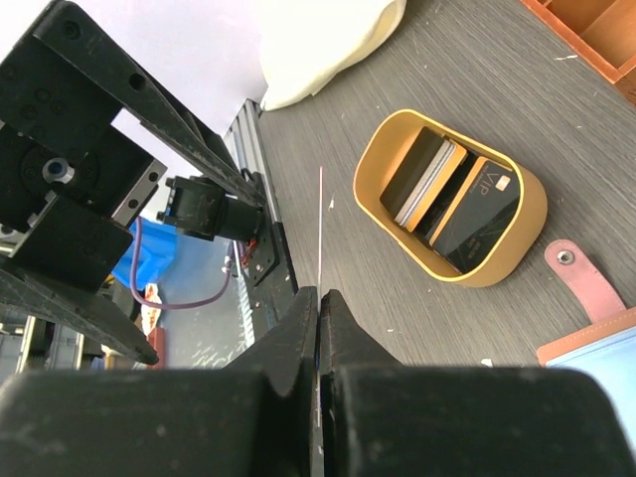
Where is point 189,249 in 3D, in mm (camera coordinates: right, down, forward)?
(-274, 25, 924)

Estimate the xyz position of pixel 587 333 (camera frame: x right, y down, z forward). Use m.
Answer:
(0.170, 0.060, 0.264)

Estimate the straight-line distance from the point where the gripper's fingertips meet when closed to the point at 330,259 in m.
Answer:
0.36

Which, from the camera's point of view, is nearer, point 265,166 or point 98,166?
point 98,166

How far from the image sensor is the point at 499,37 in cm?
38.1

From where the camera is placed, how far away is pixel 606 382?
0.25m

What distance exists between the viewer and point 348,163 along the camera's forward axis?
0.53 m

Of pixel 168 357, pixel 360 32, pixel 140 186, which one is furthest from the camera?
pixel 168 357

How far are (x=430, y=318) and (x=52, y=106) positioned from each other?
1.011 feet

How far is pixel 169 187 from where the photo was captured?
1.942 feet

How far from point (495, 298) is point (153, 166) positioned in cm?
25.9

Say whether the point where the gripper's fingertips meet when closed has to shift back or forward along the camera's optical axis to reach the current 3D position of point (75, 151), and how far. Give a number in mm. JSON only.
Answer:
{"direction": "forward", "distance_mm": 66}

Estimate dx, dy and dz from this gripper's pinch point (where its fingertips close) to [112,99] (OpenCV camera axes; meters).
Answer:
(-0.102, -0.089, 0.067)

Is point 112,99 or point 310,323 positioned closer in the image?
point 310,323

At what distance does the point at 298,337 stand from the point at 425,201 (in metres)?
0.30

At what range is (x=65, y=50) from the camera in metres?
0.19

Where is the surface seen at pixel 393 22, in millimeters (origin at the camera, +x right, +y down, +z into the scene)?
(85, -245, 486)

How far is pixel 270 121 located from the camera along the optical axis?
74.9 cm

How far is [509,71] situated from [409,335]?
0.24 metres

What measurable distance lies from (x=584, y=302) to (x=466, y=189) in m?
0.13

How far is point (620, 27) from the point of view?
292 mm

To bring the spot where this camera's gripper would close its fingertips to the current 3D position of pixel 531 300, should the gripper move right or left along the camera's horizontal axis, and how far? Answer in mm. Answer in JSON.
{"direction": "right", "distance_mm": 152}

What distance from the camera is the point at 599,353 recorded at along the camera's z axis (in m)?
0.25

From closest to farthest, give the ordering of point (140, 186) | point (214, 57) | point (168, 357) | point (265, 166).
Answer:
1. point (140, 186)
2. point (265, 166)
3. point (214, 57)
4. point (168, 357)

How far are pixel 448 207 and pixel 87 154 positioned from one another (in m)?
0.27

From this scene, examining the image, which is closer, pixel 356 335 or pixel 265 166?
pixel 356 335

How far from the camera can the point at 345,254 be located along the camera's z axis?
48.9cm
